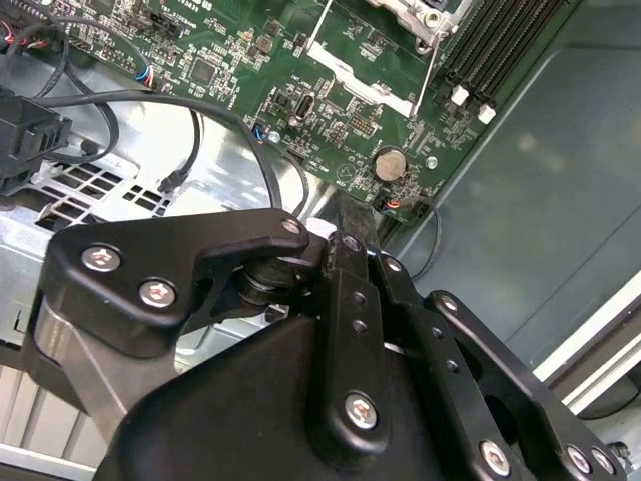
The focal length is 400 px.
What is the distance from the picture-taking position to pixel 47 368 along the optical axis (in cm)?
7.7

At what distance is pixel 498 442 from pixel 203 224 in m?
0.08

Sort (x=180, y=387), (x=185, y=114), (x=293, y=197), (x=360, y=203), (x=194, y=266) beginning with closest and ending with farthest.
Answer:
(x=180, y=387)
(x=194, y=266)
(x=360, y=203)
(x=185, y=114)
(x=293, y=197)

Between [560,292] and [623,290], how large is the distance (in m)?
0.03

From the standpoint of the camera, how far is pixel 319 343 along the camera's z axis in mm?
83

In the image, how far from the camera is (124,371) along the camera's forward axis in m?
0.07

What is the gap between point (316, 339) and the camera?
0.09 metres

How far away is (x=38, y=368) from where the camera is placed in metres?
0.08

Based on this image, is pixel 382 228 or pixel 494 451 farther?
pixel 382 228

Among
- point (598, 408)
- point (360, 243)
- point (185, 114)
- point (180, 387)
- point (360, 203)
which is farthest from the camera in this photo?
point (598, 408)

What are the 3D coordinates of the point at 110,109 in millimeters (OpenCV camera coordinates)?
(-116, -71, 219)

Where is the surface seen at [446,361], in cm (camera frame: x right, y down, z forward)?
(2.8, 2.7, 8.8)

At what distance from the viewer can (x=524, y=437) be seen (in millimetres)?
93

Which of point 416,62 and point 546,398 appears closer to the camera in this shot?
point 546,398

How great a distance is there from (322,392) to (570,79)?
0.706 feet

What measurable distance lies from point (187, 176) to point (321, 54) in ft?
0.41

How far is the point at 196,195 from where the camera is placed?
0.17 meters

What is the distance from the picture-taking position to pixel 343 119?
24.0 cm

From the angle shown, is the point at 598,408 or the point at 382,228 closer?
the point at 382,228

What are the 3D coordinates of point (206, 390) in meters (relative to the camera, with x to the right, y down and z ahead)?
(-0.018, 0.025, 0.064)

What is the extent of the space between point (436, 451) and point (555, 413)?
40 mm

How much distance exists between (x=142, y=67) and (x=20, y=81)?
0.07m

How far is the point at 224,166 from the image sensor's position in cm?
26.3
